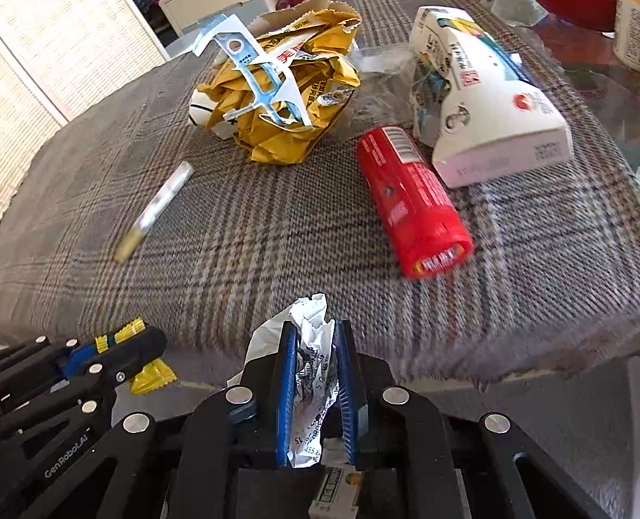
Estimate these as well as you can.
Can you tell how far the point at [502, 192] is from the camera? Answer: 16.8 centimeters
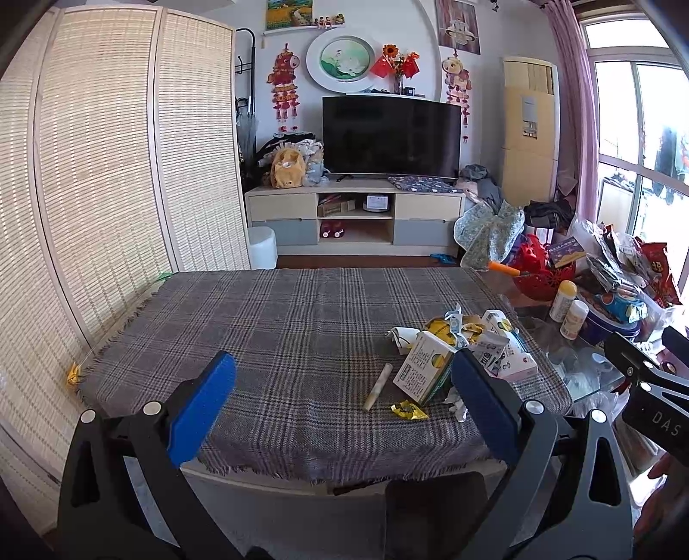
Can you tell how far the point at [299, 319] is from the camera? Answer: 56.1 centimeters
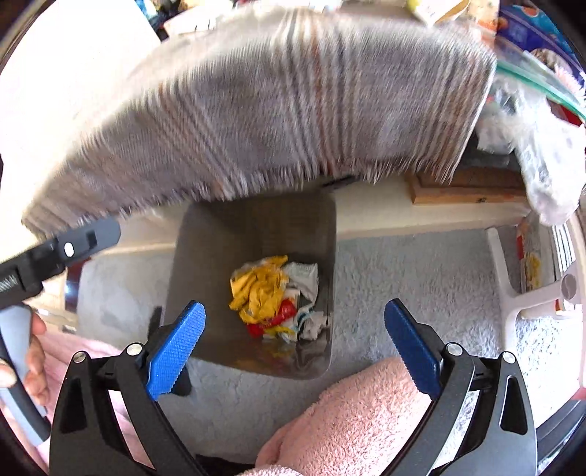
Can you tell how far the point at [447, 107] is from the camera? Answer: 12.9 centimeters
